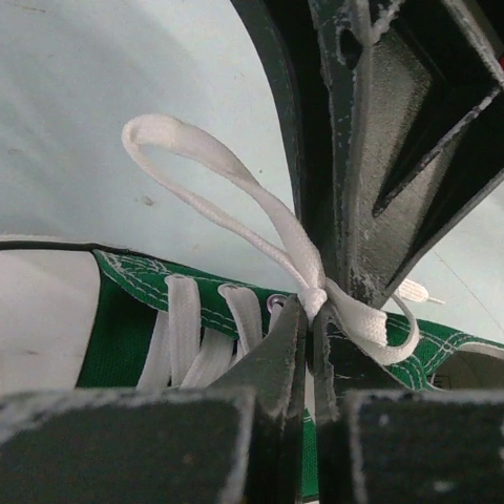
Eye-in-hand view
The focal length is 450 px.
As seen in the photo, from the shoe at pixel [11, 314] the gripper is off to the right.
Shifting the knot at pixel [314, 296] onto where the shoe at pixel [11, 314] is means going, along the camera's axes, 0.086 meters left, 0.005 meters down and 0.006 meters back.
